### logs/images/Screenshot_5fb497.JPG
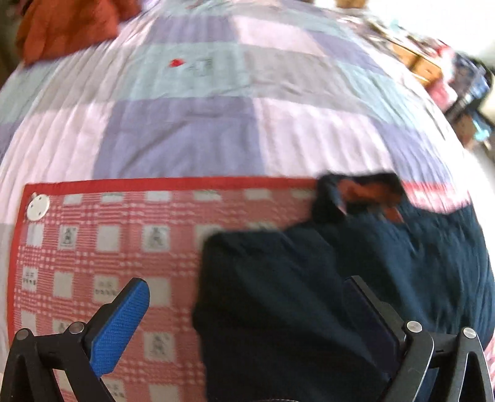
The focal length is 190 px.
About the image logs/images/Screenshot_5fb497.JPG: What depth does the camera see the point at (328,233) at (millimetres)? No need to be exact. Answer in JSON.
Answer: {"answer_mm": 232}
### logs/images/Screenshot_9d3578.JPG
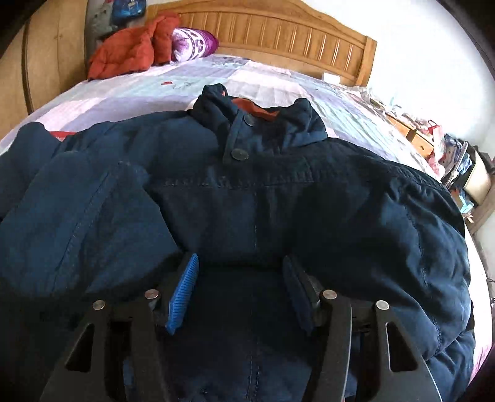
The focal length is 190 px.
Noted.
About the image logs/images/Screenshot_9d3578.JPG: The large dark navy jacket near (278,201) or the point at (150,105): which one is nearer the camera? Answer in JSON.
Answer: {"answer": "large dark navy jacket near (278,201)"}
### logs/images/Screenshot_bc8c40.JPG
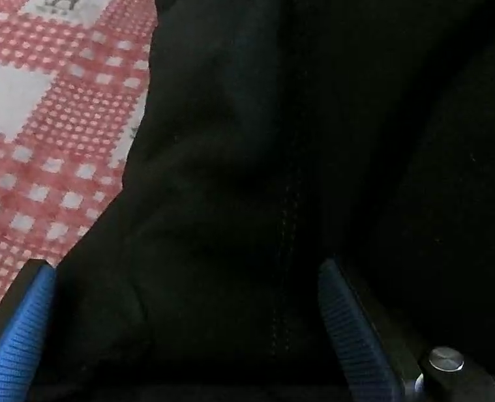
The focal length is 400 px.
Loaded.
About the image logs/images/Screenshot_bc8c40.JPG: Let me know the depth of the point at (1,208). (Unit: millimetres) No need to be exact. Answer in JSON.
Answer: {"answer_mm": 123}
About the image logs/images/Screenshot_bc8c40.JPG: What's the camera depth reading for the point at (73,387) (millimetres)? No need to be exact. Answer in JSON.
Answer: {"answer_mm": 100}
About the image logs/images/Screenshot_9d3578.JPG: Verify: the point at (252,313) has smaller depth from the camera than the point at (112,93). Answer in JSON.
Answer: {"answer": true}
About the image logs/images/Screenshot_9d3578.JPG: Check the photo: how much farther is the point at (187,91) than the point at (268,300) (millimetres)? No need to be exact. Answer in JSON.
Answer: {"answer_mm": 321}
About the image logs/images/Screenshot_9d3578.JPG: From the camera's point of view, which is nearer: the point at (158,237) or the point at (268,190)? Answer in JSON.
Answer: {"answer": "point at (158,237)"}
